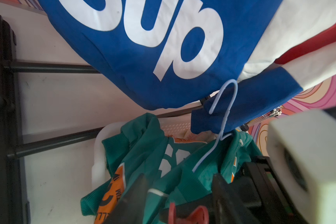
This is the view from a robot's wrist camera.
Gripper needs to go left or right to reach the red clothespin at (x=196, y=215)?
right
Which vertical adjustment, up or down in the camera picture, aims the jaws straight at the red clothespin at (x=196, y=215)?
down
Tell me the distance from the viewpoint to the red clothespin at (x=196, y=215). Report lengths in inches. Number only.
4.0
